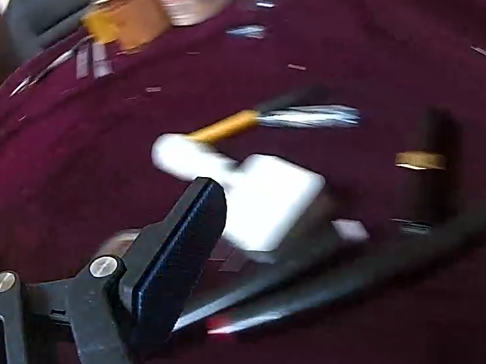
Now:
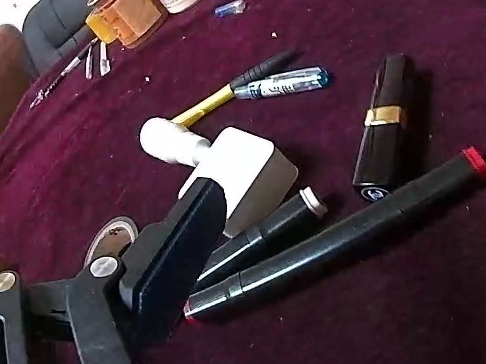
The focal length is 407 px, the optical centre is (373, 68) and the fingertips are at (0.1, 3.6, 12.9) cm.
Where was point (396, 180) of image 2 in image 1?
[433, 219]
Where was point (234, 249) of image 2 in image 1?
[274, 272]
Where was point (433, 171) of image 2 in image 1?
[465, 213]
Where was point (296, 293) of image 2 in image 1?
[332, 315]
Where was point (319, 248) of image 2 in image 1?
[356, 275]
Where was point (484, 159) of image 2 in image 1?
out of view
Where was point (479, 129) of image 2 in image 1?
out of view
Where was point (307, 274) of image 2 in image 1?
[344, 299]
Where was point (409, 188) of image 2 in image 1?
[444, 227]
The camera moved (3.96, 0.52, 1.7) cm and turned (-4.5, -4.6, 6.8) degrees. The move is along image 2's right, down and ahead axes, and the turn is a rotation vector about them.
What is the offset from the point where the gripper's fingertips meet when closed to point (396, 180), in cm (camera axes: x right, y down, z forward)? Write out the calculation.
Match in image 1: (433, 219)
Lens distortion: small
With the camera's turn undone = (433, 219) rotated by (4.5, 4.6, -6.8) degrees = (480, 176)
Shift in x = 480 − 396 = 84 px
Pixels from centre = 480 − 373 = 107 px
Depth = (focal length × move right − pixels from centre × move ahead) ÷ shift = (407 × 3.96 − 107 × 1.7) ÷ 84 = (1611.72 − 181.9) ÷ 84 = 1429.82 ÷ 84 = 17.0 cm
Right of the camera = (x − centre x) × depth ÷ focal length = (396 − 373) × 17.0 ÷ 407 = 1.0 cm
Down from the camera = (y − centre y) × depth ÷ focal length = (180 − 68) × 17.0 ÷ 407 = 4.7 cm
From the fingertips = (right, down, depth) − fingertips = (1.0, 4.7, 17.0) − (0.1, 3.6, 12.9) = (0.9, 1.1, 4.1) cm
Between the fingers? no
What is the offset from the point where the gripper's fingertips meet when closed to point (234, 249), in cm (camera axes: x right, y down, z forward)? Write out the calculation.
Match in image 1: (274, 272)
Lens distortion: too large to triangulate
Estimated depth ≈ 16.0 cm
Right of the camera ≈ -6.1 cm
Down from the camera ≈ 8.0 cm
From the fingertips = (right, down, depth) − fingertips = (-6.1, 8.0, 16.0) − (0.1, 3.6, 12.9) = (-6.2, 4.4, 3.1) cm
Between the fingers? no
